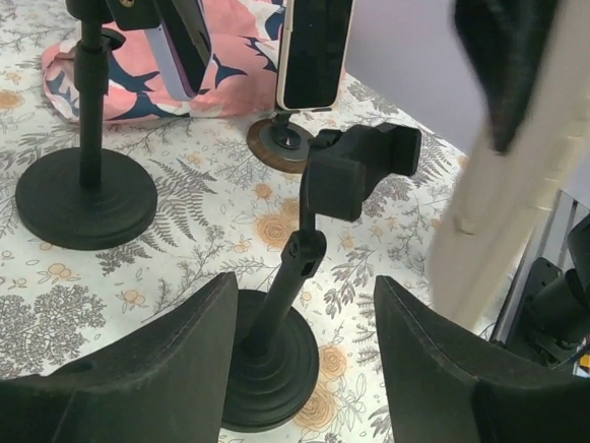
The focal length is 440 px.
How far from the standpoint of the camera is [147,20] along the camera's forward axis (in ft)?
0.800

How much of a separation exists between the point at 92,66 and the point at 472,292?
0.274 m

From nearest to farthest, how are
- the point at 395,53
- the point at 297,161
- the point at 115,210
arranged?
1. the point at 115,210
2. the point at 297,161
3. the point at 395,53

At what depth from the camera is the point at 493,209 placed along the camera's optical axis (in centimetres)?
15.4

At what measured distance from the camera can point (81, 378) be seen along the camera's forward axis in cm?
6.5

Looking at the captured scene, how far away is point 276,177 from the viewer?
49.8cm

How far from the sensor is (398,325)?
0.110 metres

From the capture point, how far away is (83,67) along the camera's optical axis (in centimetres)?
29.5

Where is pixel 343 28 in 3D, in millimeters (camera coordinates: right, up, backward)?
(51, 200, -454)

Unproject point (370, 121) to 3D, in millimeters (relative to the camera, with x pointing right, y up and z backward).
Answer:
(112, 148, -646)

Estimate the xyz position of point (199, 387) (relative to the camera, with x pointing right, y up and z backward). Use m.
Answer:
(-0.022, -0.038, -0.101)

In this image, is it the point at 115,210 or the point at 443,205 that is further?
the point at 443,205

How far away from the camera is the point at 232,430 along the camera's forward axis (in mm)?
306

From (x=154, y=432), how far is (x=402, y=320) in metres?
0.061

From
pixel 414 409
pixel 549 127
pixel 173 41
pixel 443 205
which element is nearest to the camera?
pixel 414 409

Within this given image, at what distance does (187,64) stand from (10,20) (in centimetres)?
39.4

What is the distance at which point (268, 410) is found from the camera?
31.1 cm

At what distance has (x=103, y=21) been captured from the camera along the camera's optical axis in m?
0.270

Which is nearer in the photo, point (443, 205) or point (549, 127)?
point (549, 127)

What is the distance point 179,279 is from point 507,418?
13.63 inches

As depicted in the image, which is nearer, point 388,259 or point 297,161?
point 388,259

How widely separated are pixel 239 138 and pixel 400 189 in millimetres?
213

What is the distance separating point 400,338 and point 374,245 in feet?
1.218
